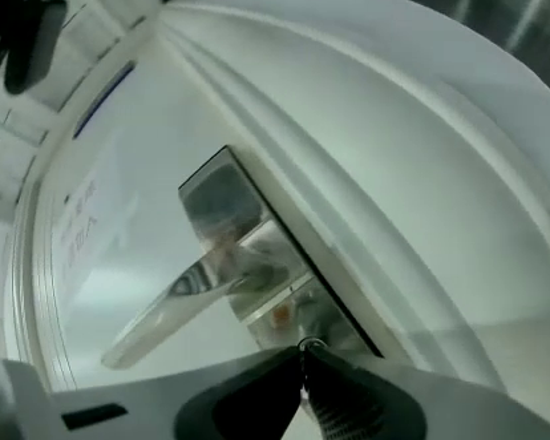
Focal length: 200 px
what depth is the point at column 417, row 192 at
A rough figure will do.
approximately 9 cm
Does the camera see the point at column 130, row 274 from a shorter distance than the point at column 247, row 205? True or false?
false
Am I right that the point at column 191, row 250 is closer to the camera than the point at column 149, row 91, or not? True or false?
true
What's the z-distance of the point at column 205, row 231 from the camera? A rough figure will do.
approximately 18 cm
Roughly how far is the point at column 247, row 205 from the point at column 191, row 250 in the actual scene? A rough figure will do.
approximately 7 cm
For this image, is the point at column 296, row 436 less than 20 cm away from the camera? True or false?
true
